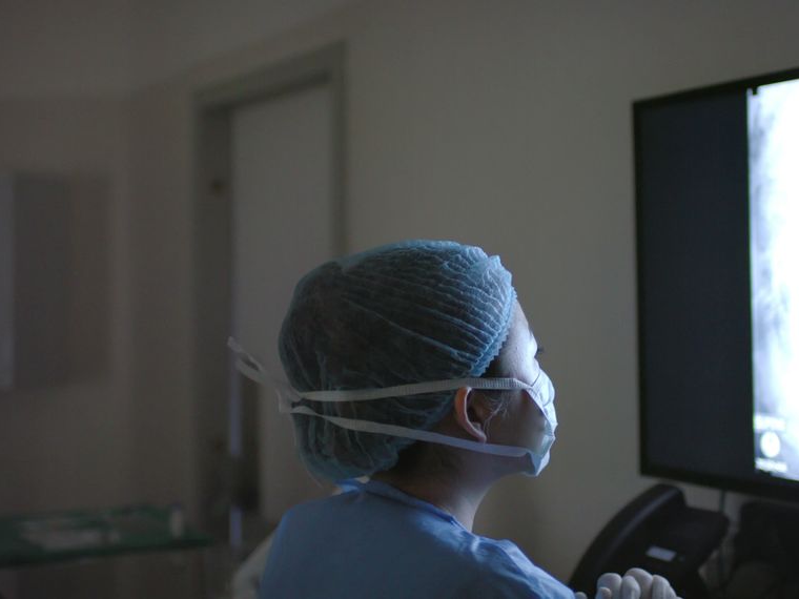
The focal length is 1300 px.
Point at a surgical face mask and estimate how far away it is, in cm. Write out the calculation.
Pixel: (363, 426)
Edge pixels: (239, 369), (554, 428)
Size in the image = √((554 − 239)² + (428 − 369)²) = 320 px
True size ≈ 28.9 cm
Depth = focal length × true size / size in the image = 1300 × 28.9 / 320 = 117.4 cm
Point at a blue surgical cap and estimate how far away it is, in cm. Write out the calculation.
Pixel: (389, 343)
Edge pixels: (296, 442), (480, 250)
Size in the image = √((480 − 296)² + (442 − 250)²) = 266 px
True size ≈ 22.7 cm
Depth = focal length × true size / size in the image = 1300 × 22.7 / 266 = 110.9 cm
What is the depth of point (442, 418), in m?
1.130
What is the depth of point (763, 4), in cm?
146.3
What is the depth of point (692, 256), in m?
1.454
